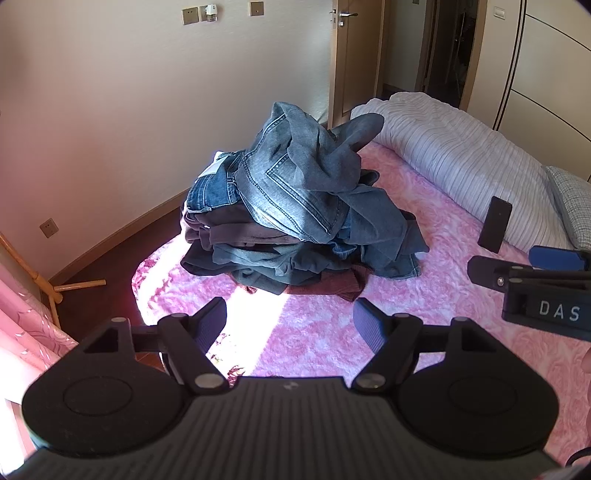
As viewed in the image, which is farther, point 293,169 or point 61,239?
point 61,239

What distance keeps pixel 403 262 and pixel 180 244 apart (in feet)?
1.607

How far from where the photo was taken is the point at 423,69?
1849mm

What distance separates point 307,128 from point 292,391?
36.8cm

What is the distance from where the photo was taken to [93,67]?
562mm

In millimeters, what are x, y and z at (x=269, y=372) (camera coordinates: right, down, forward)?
(-43, 222, 437)

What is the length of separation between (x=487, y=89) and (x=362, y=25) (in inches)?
37.53

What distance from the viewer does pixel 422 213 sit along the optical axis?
2.280 ft

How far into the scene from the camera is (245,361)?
446 millimetres

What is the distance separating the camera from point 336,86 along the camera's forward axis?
1406 mm

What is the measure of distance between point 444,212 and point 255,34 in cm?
105.5

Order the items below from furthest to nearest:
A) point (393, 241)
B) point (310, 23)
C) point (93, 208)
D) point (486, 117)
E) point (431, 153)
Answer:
point (486, 117) → point (310, 23) → point (93, 208) → point (431, 153) → point (393, 241)

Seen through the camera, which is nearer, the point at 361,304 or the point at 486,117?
the point at 361,304

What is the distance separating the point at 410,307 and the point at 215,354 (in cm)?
40.5

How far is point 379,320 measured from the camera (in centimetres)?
10.6

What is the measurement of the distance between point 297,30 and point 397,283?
1267 mm

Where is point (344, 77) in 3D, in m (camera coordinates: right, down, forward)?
(0.302, -1.003, 1.402)

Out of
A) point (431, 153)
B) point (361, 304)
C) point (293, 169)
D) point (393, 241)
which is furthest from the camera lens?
point (431, 153)

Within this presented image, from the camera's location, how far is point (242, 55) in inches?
38.27

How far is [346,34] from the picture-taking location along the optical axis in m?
1.173

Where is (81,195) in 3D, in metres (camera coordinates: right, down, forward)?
(-0.830, -0.189, 0.813)

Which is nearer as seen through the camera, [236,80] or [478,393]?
[478,393]

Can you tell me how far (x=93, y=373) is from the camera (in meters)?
0.053
